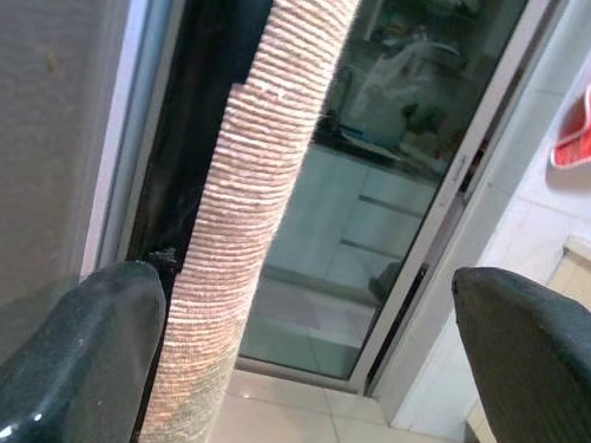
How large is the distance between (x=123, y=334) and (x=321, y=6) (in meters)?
0.064

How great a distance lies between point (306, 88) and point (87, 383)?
0.206 ft

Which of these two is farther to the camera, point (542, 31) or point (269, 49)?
point (542, 31)

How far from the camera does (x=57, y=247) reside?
0.102 metres

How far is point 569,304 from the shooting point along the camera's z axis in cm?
7.8

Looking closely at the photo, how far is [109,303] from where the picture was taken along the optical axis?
74 mm

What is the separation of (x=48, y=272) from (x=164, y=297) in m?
0.029

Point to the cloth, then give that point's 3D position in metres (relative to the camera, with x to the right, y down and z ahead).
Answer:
(243,245), at (-0.011, 0.005, 0.102)

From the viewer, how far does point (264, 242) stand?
4.22 inches

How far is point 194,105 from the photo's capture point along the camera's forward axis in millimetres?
87

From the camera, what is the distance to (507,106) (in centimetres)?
130.3

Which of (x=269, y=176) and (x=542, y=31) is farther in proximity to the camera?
(x=542, y=31)

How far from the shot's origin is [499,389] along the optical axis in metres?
0.086

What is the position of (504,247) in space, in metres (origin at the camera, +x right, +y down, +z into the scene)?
(0.547, 0.069, 1.274)

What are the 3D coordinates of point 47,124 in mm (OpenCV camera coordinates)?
(-47, -18, 89)

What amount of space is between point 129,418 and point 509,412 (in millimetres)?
65

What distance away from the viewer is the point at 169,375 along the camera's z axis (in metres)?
0.108
